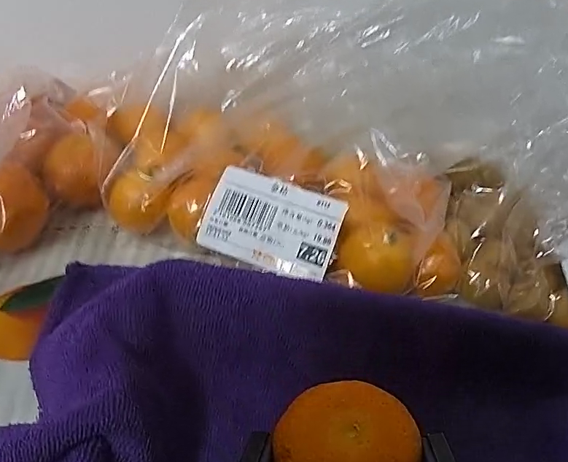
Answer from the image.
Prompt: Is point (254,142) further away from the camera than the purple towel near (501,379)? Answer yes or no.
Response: Yes.

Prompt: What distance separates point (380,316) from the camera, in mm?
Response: 148 mm.

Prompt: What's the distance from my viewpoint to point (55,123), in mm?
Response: 207 mm.

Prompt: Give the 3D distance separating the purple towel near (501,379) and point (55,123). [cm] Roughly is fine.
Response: 24 cm.

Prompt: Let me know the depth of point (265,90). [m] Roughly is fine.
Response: 0.20 m.

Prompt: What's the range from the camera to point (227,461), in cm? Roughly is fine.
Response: 13 cm.

